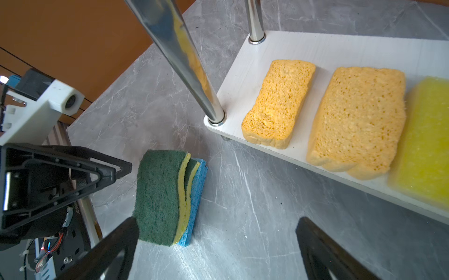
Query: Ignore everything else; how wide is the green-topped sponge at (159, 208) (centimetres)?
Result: In reality, the green-topped sponge at (159, 208) is 6.8 cm wide.
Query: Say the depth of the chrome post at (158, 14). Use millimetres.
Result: The range from the camera to the chrome post at (158, 14) is 114 mm.
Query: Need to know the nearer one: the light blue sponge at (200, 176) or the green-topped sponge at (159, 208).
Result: From the camera's viewpoint, the closer of the light blue sponge at (200, 176) and the green-topped sponge at (159, 208) is the green-topped sponge.
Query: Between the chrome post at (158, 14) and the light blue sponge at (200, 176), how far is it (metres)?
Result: A string stretched from the light blue sponge at (200, 176) to the chrome post at (158, 14) would measure 0.205 m.
